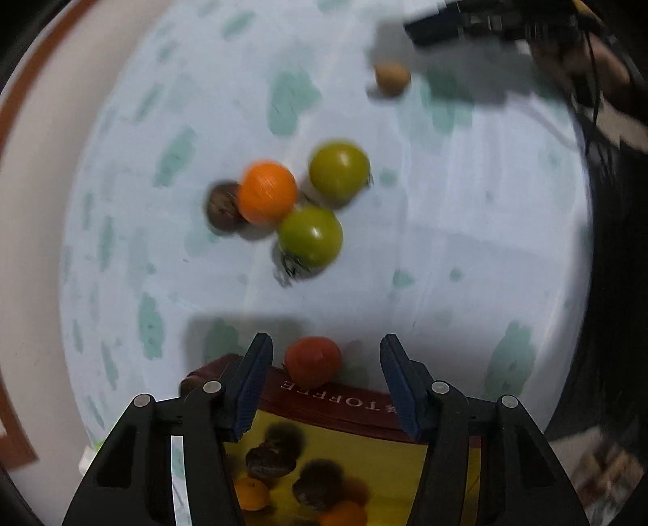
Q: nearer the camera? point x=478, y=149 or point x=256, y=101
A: point x=478, y=149
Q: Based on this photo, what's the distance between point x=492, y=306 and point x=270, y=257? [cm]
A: about 15.3 centimetres
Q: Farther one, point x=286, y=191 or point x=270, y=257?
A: point x=270, y=257
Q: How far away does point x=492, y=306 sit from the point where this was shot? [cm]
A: about 13.5 centimetres
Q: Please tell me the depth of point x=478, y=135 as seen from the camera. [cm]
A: about 13.3 centimetres
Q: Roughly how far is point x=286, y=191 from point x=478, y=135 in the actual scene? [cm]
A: about 14.1 centimetres
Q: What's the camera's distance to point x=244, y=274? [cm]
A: about 17.1 centimetres
